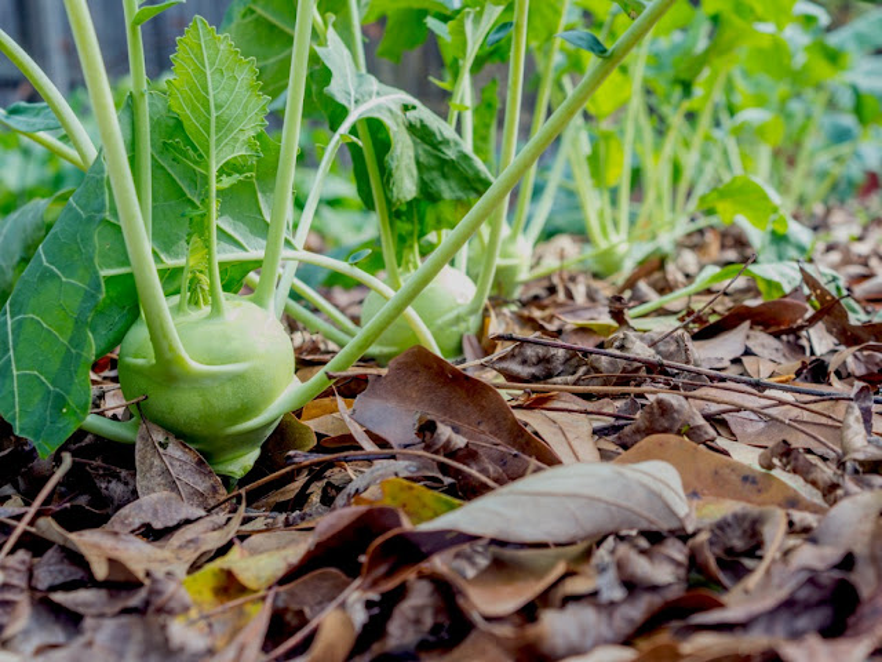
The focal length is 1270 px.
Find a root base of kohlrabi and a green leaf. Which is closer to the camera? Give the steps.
Root base of kohlrabi: pixel (215, 388), depth ≈ 55.8 cm
Green leaf: pixel (398, 135), depth ≈ 67.7 cm
Compare the depths: 55.8 < 67.7
Closer: root base of kohlrabi
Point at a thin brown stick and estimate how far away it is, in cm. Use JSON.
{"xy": [658, 393], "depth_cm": 58.2}
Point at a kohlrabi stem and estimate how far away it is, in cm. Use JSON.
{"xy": [317, 191], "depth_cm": 66.6}
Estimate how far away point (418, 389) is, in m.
0.579
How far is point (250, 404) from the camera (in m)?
0.567
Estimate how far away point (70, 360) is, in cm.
54.2
